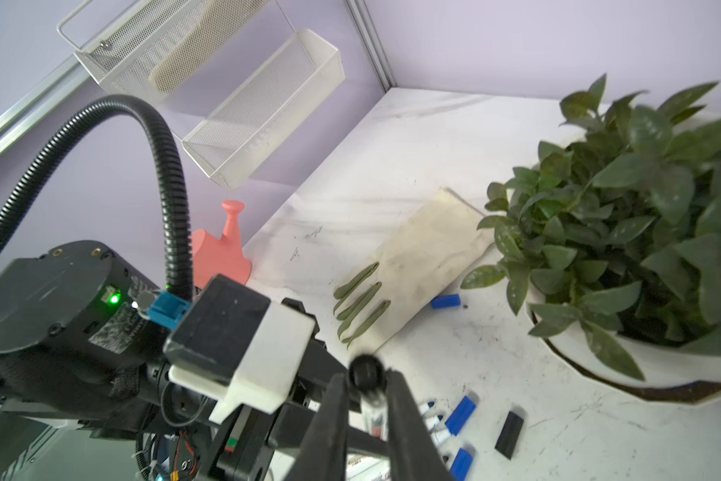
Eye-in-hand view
Q1. Measure the gap from the fingertips to the white plant pot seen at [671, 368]. A rough figure will do.
A1. Estimated at 0.15 meters.

Q2. Measure the gap from the fingertips to the beige cloth seen at [437, 244]. A rough figure will do.
A2. Estimated at 0.31 meters.

